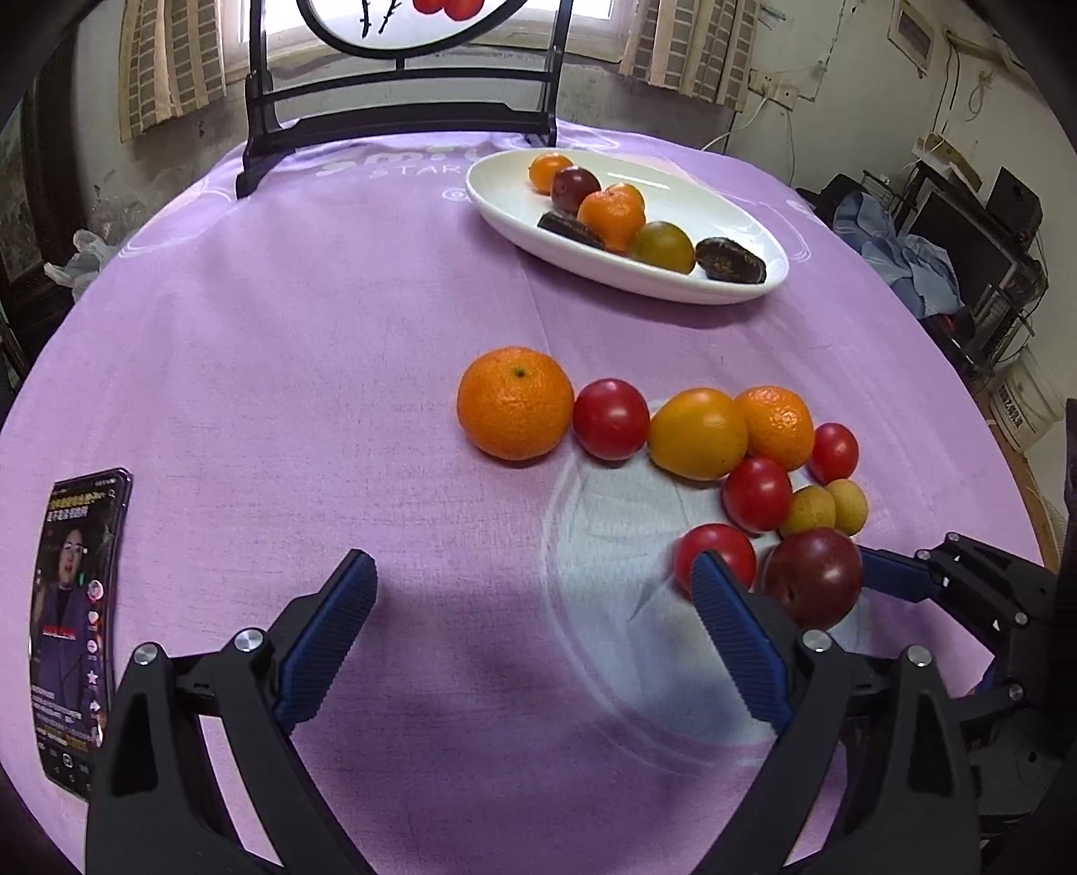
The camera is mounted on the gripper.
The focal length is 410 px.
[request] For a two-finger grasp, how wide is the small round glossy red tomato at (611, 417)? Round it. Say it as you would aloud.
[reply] Three centimetres.
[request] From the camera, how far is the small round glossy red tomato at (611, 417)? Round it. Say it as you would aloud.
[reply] Fifteen centimetres.
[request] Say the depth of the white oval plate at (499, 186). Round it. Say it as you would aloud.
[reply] Twenty-eight centimetres.
